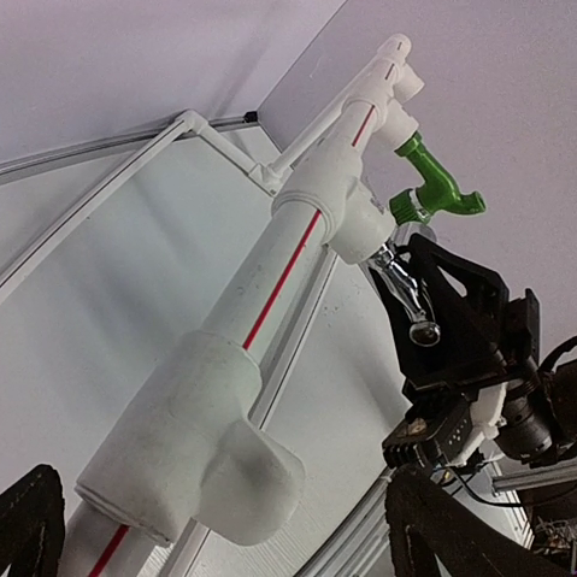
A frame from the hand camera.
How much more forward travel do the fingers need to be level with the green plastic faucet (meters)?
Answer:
About 0.25 m.
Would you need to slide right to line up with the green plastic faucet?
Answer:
Yes.
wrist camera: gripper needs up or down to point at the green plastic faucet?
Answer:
Up.
